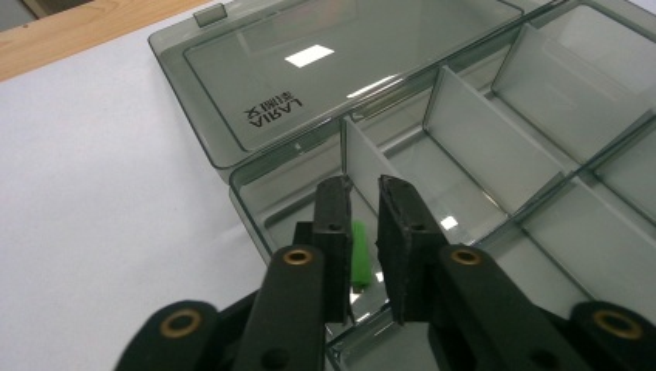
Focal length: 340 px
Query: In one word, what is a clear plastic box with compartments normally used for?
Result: storage
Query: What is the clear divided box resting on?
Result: a white surface
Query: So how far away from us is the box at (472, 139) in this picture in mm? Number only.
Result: 143
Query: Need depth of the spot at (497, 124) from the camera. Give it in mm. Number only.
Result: 127
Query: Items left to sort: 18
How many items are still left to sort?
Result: 18 items
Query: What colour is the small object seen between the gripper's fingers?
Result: green
